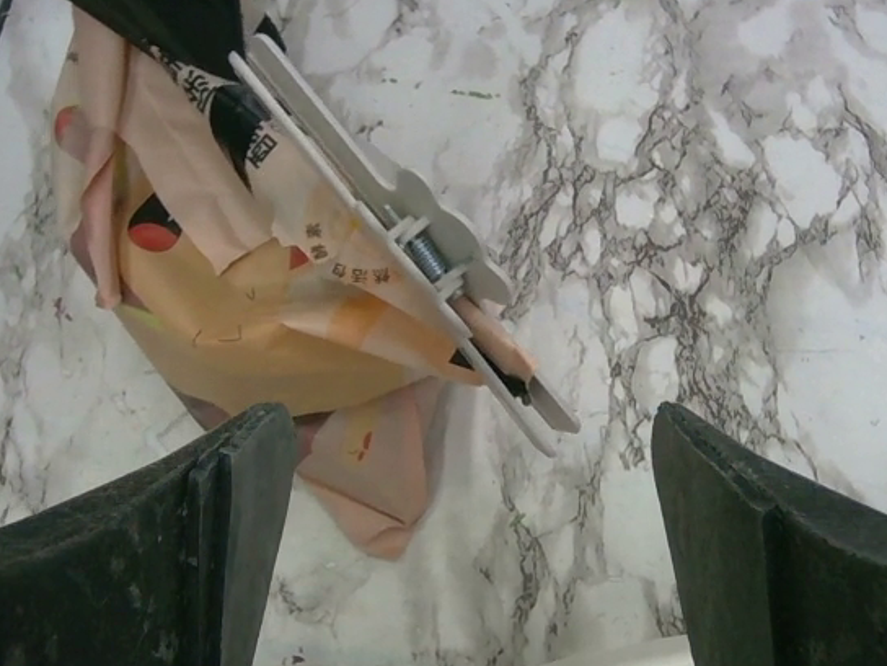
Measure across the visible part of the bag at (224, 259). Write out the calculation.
True size ~ 21.5 cm
Opposite edges: (62, 67), (427, 498)
Apparent size = sqrt((427 - 62)**2 + (498 - 67)**2) = 565 px
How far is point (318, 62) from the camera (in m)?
0.40
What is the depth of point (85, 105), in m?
0.24
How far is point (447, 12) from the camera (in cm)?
41.8
